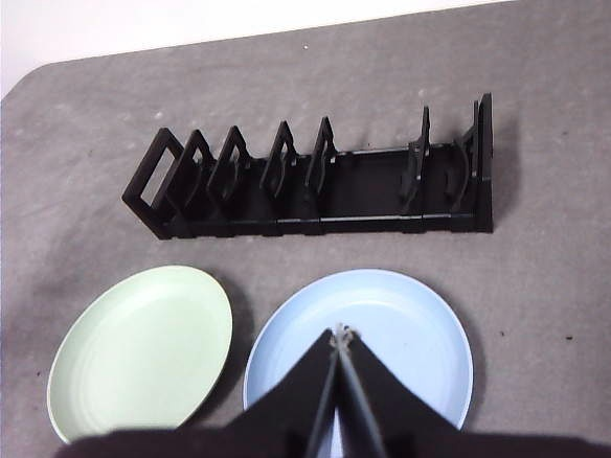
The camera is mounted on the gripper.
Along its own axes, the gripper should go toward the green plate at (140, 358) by 21.2 centimeters left and 21.5 centimeters down.
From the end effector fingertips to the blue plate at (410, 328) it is 31.6 centimeters.
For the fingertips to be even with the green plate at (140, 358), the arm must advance 30.9 centimeters.
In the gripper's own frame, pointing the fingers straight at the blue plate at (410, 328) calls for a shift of 6.4 centimeters right and 15.6 centimeters down.
